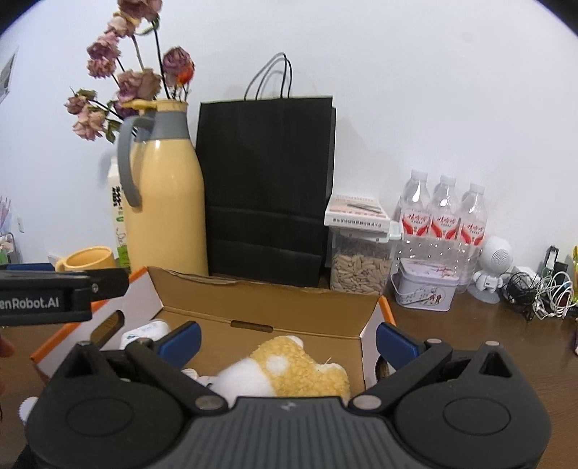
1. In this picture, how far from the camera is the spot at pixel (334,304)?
32.7 cm
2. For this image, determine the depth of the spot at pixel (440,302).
41.1 cm
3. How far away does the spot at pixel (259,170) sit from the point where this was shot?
43.8 cm
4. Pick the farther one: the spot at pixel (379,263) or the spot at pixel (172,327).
the spot at pixel (379,263)
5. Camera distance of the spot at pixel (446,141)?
43.1 cm
